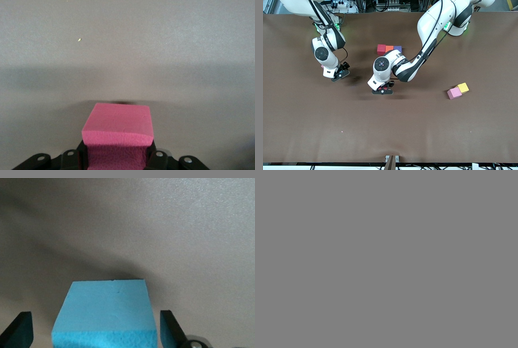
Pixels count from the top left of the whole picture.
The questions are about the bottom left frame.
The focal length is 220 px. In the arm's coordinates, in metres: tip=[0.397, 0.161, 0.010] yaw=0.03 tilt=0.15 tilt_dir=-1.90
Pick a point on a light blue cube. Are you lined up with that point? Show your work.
Light blue cube: pixel (105, 315)
Going straight down, the gripper lands at: (97, 313)
Offset right in the image ≈ 0.009 m
Offset up in the image ≈ 0.020 m
Image right, in the arm's axes = (cos(yaw), sin(yaw)) = (cos(0.03), sin(0.03)) = (1.000, 0.030)
Image up, in the arm's axes = (-sin(yaw), cos(yaw)) = (-0.030, 1.000)
Move = offset right * image right + offset up * image up = 0.009 * (1.000, 0.030) + 0.020 * (-0.030, 1.000) = (0.008, 0.020) m
Target = tip + move = (0.397, 0.161) + (0.008, 0.020) = (0.405, 0.181) m
Length of the move = sqrt(0.008^2 + 0.020^2) = 0.022 m
Lined up (within 0.02 m)? 0.022 >= 0.02, so no
